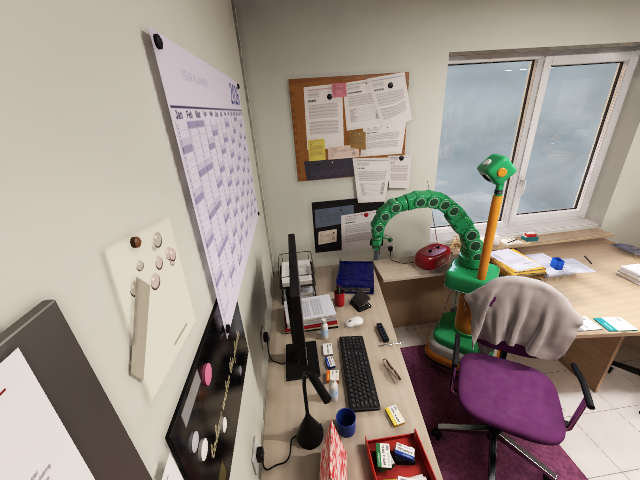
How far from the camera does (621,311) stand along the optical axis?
168.6cm

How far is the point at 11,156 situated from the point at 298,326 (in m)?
0.917

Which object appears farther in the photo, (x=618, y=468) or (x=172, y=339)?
(x=618, y=468)

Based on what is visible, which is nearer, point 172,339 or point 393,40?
point 172,339

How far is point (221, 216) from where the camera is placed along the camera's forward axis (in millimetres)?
843

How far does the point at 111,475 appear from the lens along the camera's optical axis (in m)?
0.300

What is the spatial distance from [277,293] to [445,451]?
1433 millimetres

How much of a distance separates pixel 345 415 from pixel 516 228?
236.2cm

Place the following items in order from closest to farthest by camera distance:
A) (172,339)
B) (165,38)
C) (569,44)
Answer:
(172,339), (165,38), (569,44)

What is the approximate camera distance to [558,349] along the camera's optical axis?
4.898 feet

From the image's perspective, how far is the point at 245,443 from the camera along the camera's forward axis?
907mm

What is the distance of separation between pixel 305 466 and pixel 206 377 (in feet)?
2.458

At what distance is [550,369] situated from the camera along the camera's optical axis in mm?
2193

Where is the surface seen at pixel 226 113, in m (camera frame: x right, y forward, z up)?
(-0.352, 1.072, 0.476)

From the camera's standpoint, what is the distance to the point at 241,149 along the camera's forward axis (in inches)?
52.36

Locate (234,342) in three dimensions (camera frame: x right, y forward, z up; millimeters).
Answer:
(-259, 863, -311)

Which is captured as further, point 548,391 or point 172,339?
point 548,391

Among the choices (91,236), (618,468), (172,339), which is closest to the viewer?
(91,236)

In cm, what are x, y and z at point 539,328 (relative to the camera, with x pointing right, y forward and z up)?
(114.6, 148.7, -46.2)

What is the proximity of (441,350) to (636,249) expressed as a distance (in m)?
1.763

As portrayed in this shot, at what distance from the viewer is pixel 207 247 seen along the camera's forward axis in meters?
0.683

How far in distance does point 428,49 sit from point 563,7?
2.986 ft

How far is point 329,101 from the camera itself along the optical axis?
74.61 inches
